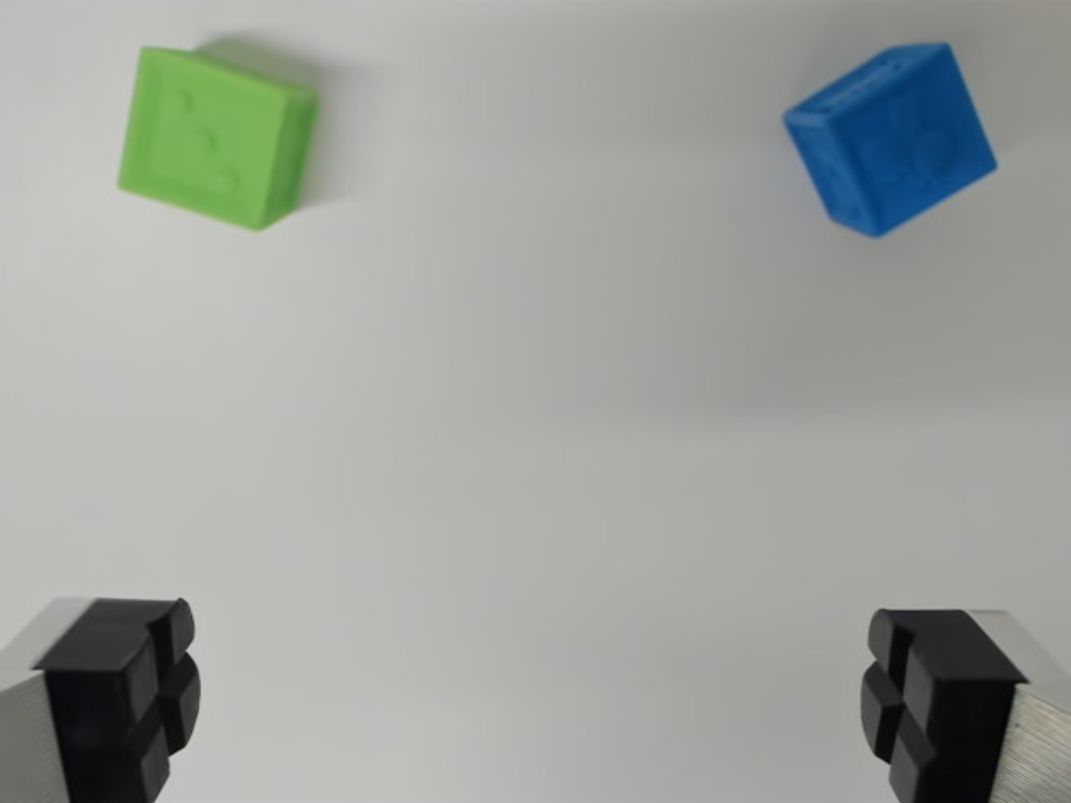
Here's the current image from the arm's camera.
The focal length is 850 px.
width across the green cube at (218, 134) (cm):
7.0
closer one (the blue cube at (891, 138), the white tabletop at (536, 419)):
blue cube
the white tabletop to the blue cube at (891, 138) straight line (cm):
19.8
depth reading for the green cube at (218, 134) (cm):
32.4
